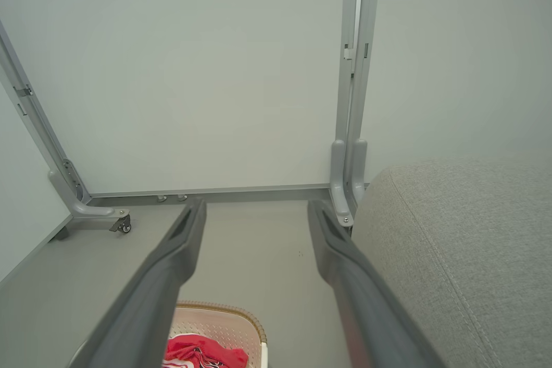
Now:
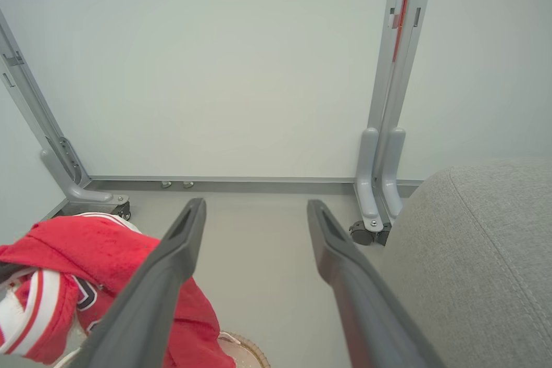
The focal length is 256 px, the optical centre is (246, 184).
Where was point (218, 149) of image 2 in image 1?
[209, 163]
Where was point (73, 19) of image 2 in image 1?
[80, 56]
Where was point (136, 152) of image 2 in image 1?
[134, 170]
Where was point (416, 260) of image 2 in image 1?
[369, 236]
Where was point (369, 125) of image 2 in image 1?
[337, 138]
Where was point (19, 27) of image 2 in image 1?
[29, 63]
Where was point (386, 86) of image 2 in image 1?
[347, 105]
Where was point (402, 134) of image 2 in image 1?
[364, 144]
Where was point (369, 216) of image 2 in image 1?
[342, 214]
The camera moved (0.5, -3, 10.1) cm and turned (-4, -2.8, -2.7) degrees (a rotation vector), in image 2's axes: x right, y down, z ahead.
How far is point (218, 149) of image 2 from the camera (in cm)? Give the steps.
Same point in image 1: (209, 163)
Lens distortion: small
With the camera's turn undone = (209, 163) rotated by (4, 2.8, 2.7) degrees = (223, 144)
Parallax in x = 223 − 218 = 5 px, too small to triangulate
Depth ≈ 78.4 cm
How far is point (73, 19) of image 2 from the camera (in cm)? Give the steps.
Same point in image 1: (80, 56)
Lens distortion: too large to triangulate
Depth ≈ 62.6 cm
